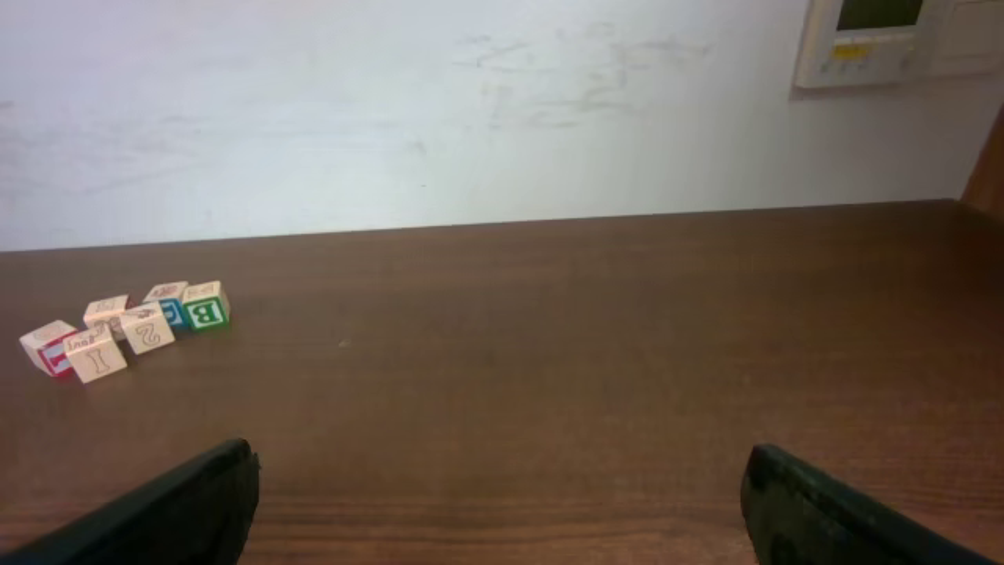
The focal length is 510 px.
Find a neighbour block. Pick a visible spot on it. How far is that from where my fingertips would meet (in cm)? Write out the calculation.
Where the fingertips would meet: pixel (496, 467), depth ~ 9.5 cm
Neighbour block: pixel (40, 342), depth ~ 39.5 cm
Ahead = object depth - fingertip depth = 39.5 - 9.5 = 30.0 cm
Right of the fingertips ~ -35.8 cm
Down from the fingertips ~ 1.4 cm
Distance = sqrt(ahead**2 + right**2 + down**2) = sqrt(30.0**2 + (-35.8)**2 + 1.4**2) = 46.7 cm
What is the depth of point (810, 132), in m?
0.576
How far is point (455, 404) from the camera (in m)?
0.356
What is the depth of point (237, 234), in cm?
63.3
